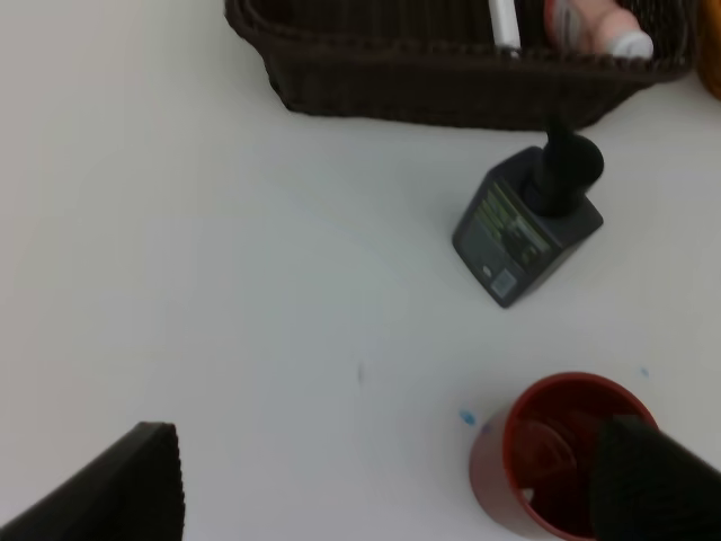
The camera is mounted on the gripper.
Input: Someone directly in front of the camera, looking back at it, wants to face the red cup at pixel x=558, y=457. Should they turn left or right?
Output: left
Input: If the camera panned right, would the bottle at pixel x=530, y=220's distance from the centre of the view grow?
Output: no
